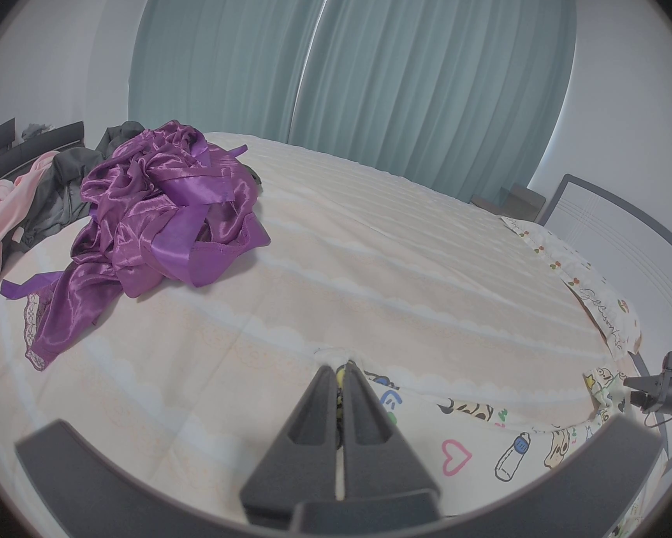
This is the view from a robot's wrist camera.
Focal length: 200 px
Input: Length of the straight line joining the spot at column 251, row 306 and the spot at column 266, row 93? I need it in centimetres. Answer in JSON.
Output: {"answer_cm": 135.8}
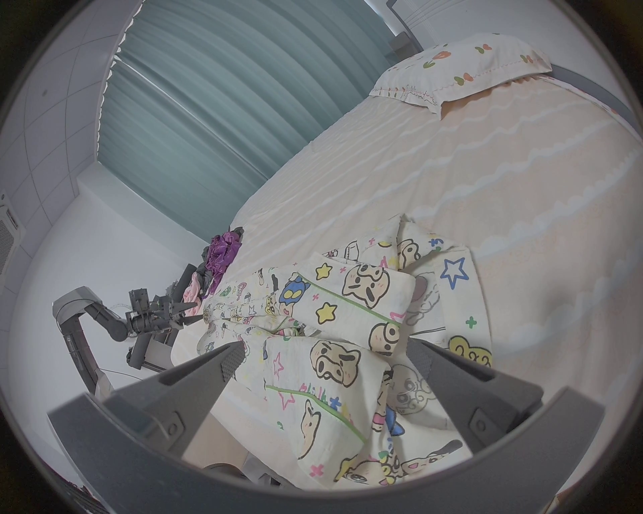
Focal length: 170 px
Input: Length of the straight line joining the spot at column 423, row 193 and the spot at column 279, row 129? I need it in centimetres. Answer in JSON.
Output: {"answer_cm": 153.6}
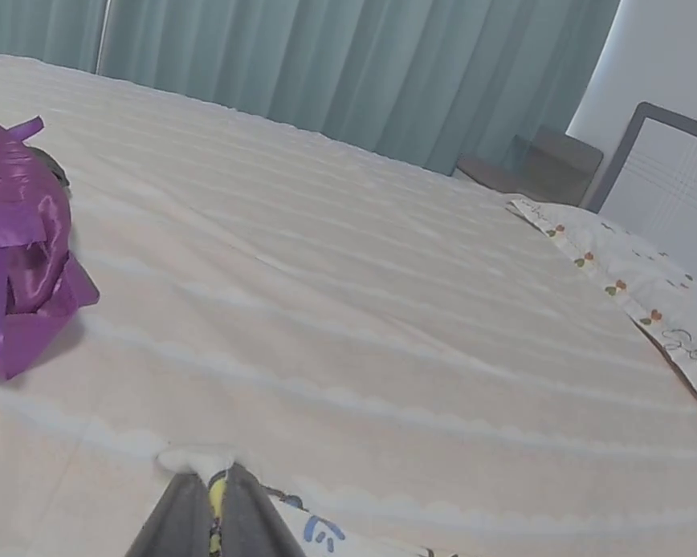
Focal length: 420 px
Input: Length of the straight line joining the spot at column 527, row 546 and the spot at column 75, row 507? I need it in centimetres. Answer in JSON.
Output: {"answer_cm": 25.7}
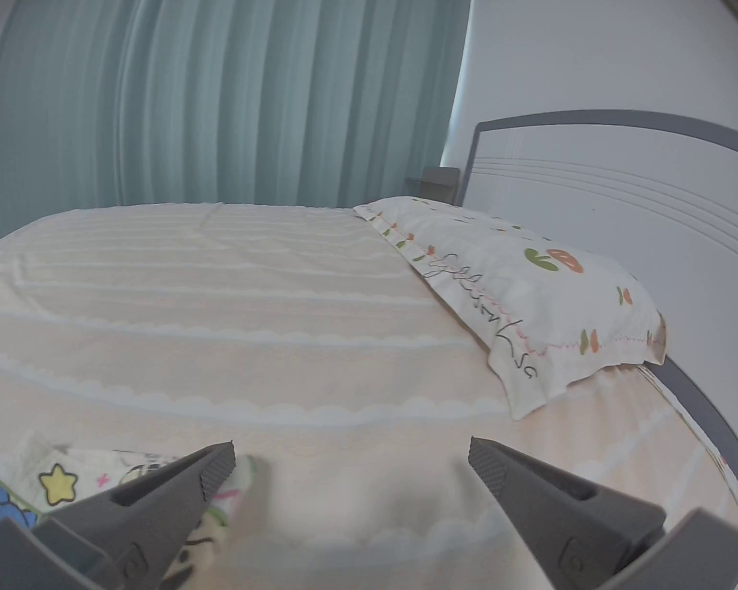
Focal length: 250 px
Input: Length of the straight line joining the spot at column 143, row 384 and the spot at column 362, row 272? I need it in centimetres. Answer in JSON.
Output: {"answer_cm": 28.6}
